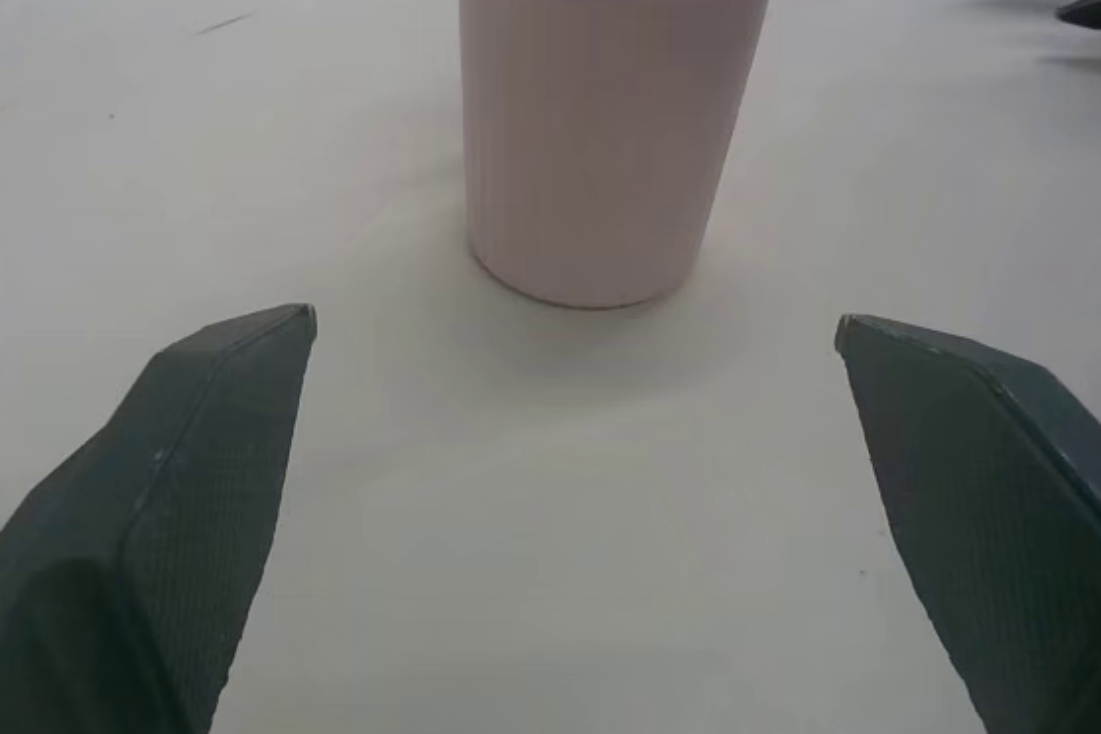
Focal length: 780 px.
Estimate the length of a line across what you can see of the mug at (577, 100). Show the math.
Physical size ≈ 6.9 cm
Edges: (463, 100), (741, 100)
Size in pixels = 741 − 463 = 278 px
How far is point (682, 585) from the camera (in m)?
0.156
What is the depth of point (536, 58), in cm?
17.2
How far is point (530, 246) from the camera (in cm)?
20.4
